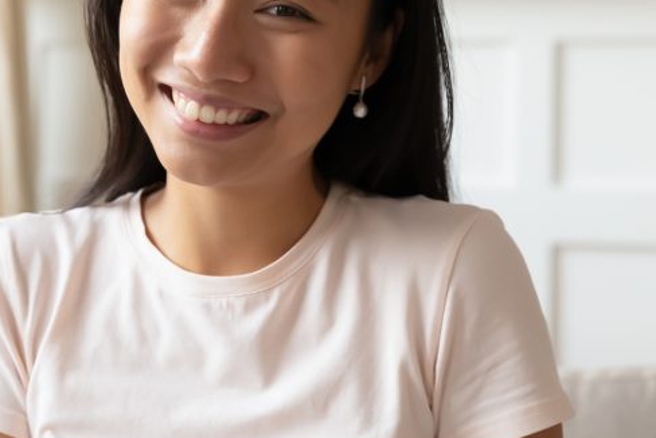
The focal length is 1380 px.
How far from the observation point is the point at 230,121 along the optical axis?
1199mm

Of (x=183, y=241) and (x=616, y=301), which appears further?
(x=616, y=301)

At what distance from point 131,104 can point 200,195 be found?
0.37 feet

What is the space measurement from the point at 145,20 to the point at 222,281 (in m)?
0.26

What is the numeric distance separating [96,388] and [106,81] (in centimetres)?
32

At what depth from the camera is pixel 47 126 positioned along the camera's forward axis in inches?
164

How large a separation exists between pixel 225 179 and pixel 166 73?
108 millimetres

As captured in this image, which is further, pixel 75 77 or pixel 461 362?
pixel 75 77

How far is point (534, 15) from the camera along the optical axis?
3.87 meters

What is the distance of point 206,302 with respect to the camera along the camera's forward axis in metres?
1.29

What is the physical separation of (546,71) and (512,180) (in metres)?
0.32

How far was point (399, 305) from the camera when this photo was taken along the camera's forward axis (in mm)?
1253

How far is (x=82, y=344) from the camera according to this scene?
4.23ft

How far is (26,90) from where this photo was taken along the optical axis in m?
3.91

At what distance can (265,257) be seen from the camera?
1317 millimetres

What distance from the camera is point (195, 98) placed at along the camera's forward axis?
1.18 metres

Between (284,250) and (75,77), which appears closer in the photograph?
(284,250)

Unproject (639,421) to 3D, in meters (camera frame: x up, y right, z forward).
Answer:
(-0.24, 0.36, 1.64)

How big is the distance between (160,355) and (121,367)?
39 millimetres

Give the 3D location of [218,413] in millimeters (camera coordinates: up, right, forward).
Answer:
(-173, -98, 1233)

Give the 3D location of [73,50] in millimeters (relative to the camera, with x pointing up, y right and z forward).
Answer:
(515, -779, 4154)
